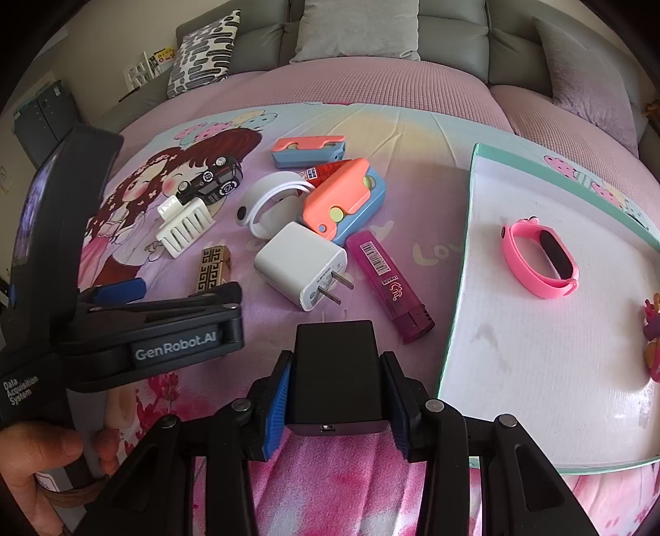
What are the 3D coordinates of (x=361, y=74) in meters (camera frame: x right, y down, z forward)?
(0.057, -0.466, 0.395)

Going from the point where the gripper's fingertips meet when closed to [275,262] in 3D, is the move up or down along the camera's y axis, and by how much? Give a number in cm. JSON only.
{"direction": "up", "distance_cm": 5.4}

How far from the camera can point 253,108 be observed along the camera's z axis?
0.351 metres

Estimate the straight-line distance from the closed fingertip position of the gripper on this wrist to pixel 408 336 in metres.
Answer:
0.040

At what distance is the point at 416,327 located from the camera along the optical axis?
0.426 feet

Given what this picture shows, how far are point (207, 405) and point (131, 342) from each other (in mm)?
82

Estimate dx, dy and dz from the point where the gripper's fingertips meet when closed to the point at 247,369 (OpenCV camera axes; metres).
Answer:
(-0.052, 0.009, 0.009)

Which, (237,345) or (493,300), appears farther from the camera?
(493,300)

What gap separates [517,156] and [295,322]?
0.229 m

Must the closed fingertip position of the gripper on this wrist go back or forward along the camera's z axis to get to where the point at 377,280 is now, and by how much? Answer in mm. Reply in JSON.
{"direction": "forward", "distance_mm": 19}

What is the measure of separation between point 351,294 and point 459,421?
102mm

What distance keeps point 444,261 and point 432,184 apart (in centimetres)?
7.9

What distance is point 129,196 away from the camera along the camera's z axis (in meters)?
0.266

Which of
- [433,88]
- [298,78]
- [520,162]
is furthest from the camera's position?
[298,78]

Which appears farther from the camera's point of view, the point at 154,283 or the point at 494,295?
the point at 154,283

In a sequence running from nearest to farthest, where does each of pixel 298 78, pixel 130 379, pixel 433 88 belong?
pixel 130 379
pixel 433 88
pixel 298 78

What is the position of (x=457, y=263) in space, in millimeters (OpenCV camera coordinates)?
(81, -19, 154)

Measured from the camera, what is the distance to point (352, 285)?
15.0 cm

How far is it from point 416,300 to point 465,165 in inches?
6.39

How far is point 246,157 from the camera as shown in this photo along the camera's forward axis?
0.246 m

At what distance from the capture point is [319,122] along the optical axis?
26.6cm

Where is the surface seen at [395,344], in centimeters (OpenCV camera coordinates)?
(3.4, 3.0, 13.6)

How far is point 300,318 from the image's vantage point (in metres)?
0.151

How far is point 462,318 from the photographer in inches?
5.25

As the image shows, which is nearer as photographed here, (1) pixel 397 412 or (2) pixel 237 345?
(1) pixel 397 412

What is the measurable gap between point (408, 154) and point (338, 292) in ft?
0.529

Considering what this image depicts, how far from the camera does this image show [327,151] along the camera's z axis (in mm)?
205
